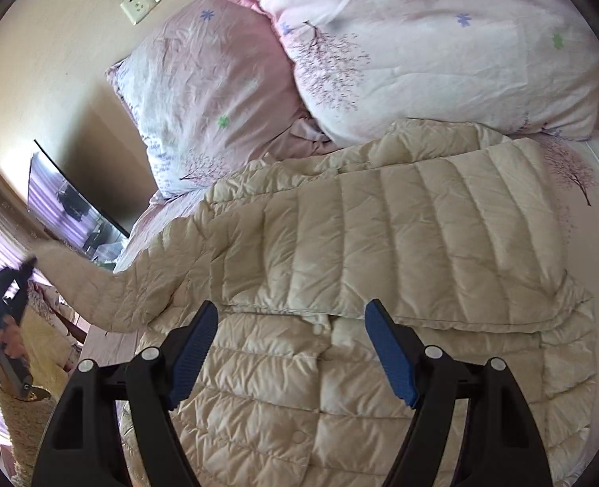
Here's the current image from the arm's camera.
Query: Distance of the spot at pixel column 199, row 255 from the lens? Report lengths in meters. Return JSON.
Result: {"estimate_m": 0.326}
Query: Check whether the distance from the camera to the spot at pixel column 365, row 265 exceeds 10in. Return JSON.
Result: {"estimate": false}
